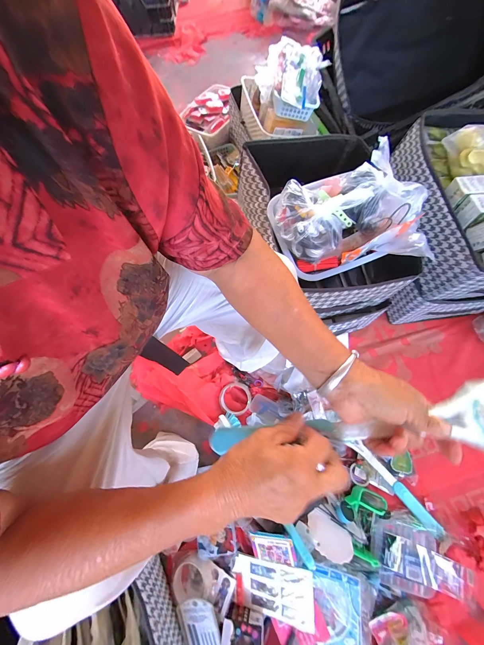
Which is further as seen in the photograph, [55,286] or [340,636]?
[340,636]

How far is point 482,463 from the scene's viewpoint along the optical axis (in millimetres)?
658

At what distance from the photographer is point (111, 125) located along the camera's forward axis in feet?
0.427

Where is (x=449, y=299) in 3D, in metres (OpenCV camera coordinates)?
(0.511, -0.056, 0.612)

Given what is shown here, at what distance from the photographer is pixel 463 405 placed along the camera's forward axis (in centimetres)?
25.0

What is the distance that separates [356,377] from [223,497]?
16.4cm

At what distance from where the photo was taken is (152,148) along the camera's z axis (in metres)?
0.148

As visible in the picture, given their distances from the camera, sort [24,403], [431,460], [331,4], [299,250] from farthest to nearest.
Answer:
[331,4] → [431,460] → [299,250] → [24,403]

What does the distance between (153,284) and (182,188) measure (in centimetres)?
8.7

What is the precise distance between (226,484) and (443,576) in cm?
71.9

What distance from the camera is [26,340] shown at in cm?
16.1

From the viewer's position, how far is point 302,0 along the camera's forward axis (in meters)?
1.307

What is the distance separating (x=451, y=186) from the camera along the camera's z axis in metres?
0.540

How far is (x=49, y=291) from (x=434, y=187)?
0.723 meters

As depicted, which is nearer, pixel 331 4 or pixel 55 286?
pixel 55 286

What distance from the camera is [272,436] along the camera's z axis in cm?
24.1

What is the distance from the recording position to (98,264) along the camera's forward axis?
0.186 metres

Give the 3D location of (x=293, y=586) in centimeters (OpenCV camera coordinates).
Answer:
(10.6, 54.8, 51.4)

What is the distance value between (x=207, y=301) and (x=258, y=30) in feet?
6.583

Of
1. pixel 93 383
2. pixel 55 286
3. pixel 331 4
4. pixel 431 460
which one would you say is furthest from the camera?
pixel 331 4

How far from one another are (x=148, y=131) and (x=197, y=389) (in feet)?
2.069

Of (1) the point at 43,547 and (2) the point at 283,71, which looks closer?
(1) the point at 43,547

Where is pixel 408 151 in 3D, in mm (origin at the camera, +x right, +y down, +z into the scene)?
(415, -424, 616)
